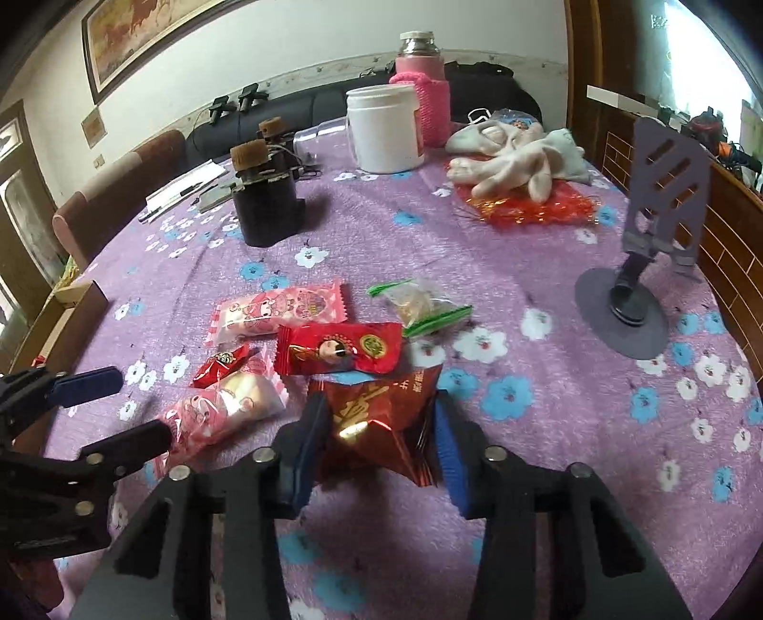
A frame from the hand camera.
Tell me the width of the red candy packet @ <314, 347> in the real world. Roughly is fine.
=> 24 mm
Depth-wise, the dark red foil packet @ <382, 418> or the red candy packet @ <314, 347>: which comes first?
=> the dark red foil packet
